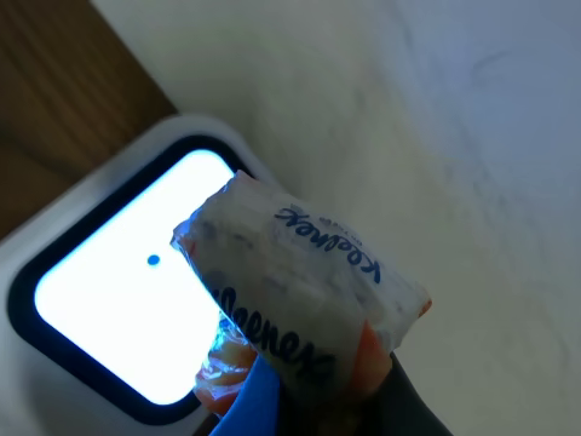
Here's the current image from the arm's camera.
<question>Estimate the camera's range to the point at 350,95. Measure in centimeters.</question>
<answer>17.0 centimeters</answer>
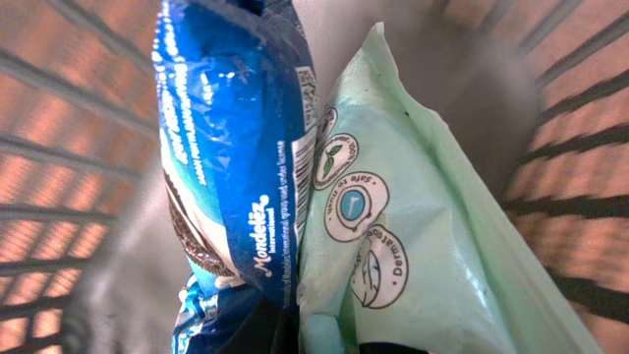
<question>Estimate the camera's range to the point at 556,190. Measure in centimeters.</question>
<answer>16.2 centimeters</answer>
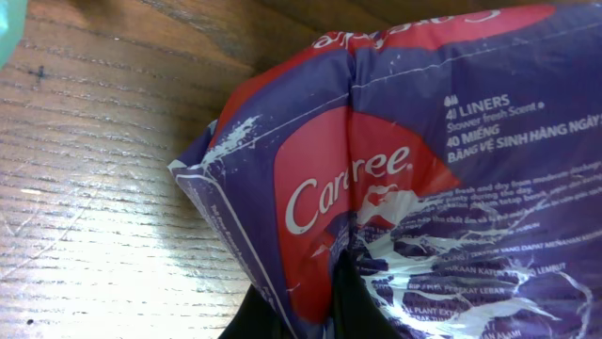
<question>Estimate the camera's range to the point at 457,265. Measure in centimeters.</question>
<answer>8.7 centimeters</answer>
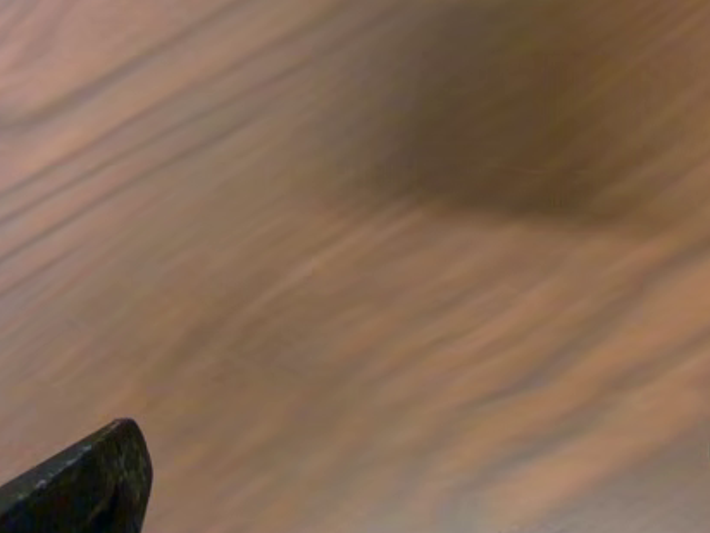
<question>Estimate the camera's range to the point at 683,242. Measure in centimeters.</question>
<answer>18.3 centimeters</answer>
